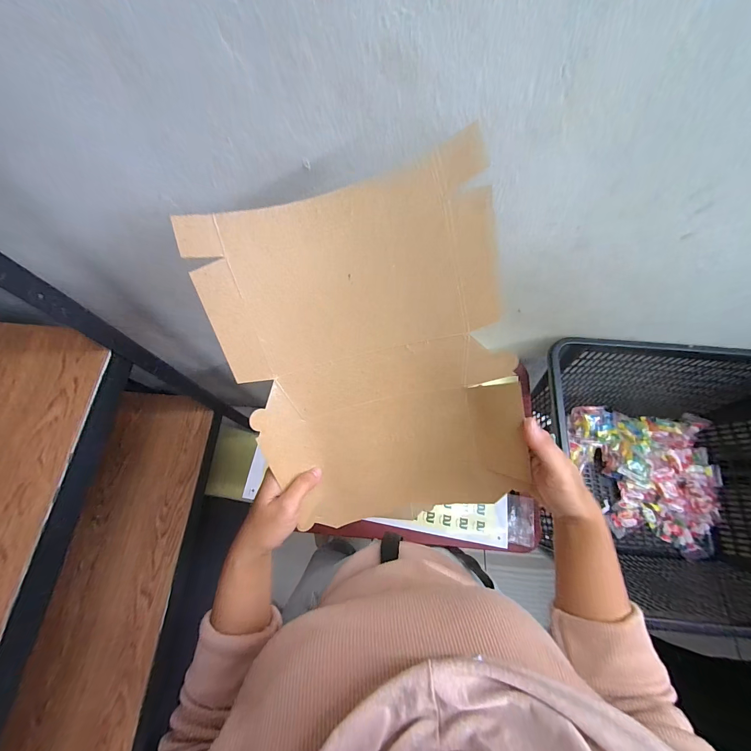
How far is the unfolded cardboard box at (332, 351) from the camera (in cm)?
29.8
